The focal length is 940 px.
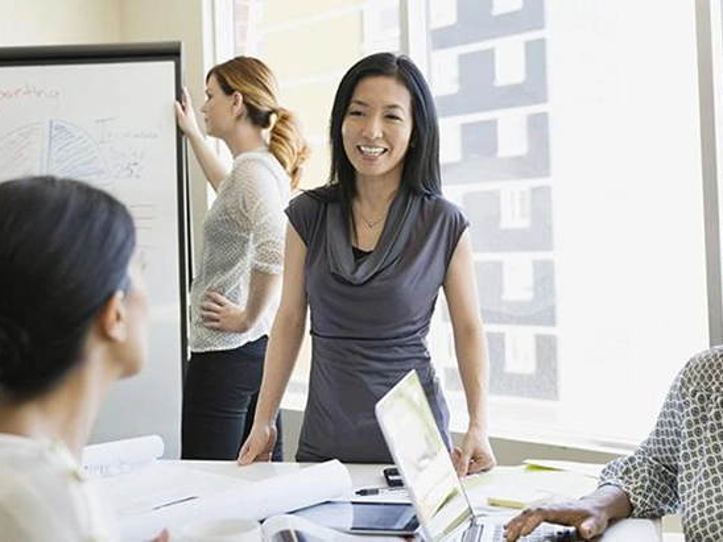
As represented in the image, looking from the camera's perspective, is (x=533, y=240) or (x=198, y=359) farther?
(x=533, y=240)

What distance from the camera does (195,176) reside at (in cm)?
400

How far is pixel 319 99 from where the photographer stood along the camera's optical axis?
12.2 ft

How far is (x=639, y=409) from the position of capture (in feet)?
9.18

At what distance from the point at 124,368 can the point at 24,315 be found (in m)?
0.15

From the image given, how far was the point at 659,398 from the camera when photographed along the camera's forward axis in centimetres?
275

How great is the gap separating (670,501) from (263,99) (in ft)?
5.08

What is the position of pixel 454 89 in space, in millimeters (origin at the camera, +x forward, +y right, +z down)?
(3238, 317, -622)

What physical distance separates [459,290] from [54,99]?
169 centimetres

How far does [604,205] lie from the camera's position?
284 cm

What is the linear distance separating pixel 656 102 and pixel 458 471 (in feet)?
4.84

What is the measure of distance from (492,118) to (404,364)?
1501 millimetres

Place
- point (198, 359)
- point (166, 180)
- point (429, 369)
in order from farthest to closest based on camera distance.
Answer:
point (166, 180) > point (198, 359) > point (429, 369)

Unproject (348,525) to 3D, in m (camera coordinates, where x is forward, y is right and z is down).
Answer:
(1.39, -0.02, 0.38)

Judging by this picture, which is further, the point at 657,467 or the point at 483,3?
the point at 483,3

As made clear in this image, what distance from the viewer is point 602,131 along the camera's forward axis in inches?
112

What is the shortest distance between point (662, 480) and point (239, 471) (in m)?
0.73

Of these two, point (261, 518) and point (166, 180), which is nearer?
point (261, 518)

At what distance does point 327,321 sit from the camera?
1859 millimetres

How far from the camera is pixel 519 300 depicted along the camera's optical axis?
305 centimetres

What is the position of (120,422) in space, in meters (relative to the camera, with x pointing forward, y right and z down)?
(2.90, -0.75, 0.47)

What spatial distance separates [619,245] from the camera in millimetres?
2807

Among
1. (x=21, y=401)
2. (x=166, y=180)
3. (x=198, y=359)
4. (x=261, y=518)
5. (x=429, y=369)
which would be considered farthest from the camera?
(x=166, y=180)
